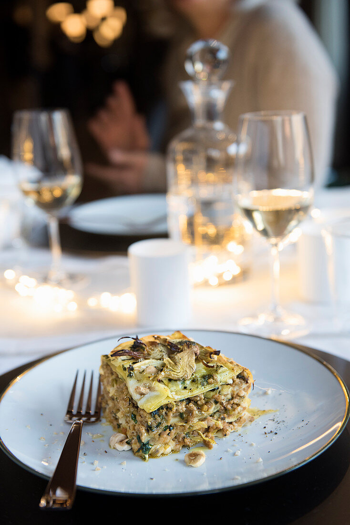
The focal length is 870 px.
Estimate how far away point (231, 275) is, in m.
1.010
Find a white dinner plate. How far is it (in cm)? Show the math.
Pixel: (123, 215)
Edges: (68, 217), (166, 213)
Span in the image = sqrt((166 - 68)**2 + (217 - 213)**2) = 98 px
True span ~ 12.9 cm
Distance from the camera = focal length * true span / span in the image = 870 * 12.9 / 98 = 114.5 cm
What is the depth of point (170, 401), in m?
0.648
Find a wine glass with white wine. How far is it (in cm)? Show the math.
Pixel: (275, 199)
Edges: (273, 112), (275, 336)
Span in the image = sqrt((275 - 273)**2 + (336 - 112)**2) = 224 px
True span ~ 22.1 cm
Distance from the camera = focal length * true span / span in the image = 870 * 22.1 / 224 = 85.8 cm
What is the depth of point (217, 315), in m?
0.925
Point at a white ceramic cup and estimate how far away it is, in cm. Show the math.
Pixel: (161, 282)
Edges: (155, 239), (167, 327)
Span in the image = sqrt((167 - 155)**2 + (327 - 239)**2) = 89 px
True span ~ 9.1 cm
Distance from the camera = focal length * true span / span in the image = 870 * 9.1 / 89 = 89.0 cm
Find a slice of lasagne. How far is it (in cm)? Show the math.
Pixel: (172, 393)
Edges: (103, 387), (249, 400)
Span in the image = sqrt((249 - 103)**2 + (400 - 387)**2) = 147 px
True span ~ 11.2 cm
Distance from the camera = focal length * true span / span in the image = 870 * 11.2 / 147 = 66.3 cm
